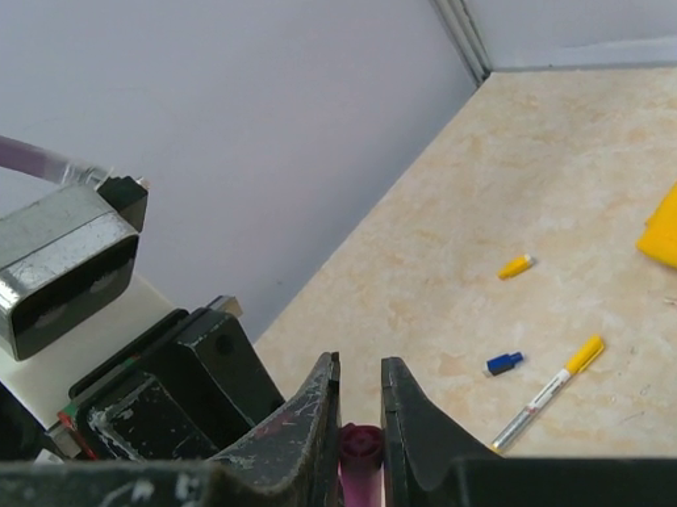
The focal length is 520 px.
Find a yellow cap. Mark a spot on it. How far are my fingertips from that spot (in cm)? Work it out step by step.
Where the fingertips would meet: pixel (366, 365), depth ~ 14.9 cm
Yellow cap: pixel (594, 344), depth ~ 44.9 cm
Forward = object depth - fingertip depth = 44.9 - 14.9 = 30.0 cm
Right of the fingertips ~ 19.2 cm
Down from the fingertips ~ 2.3 cm
Straight-line distance = sqrt(forward**2 + right**2 + down**2) = sqrt(30.0**2 + 19.2**2 + 2.3**2) = 35.7 cm
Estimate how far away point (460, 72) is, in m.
0.90
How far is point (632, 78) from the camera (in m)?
0.65
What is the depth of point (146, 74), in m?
0.64
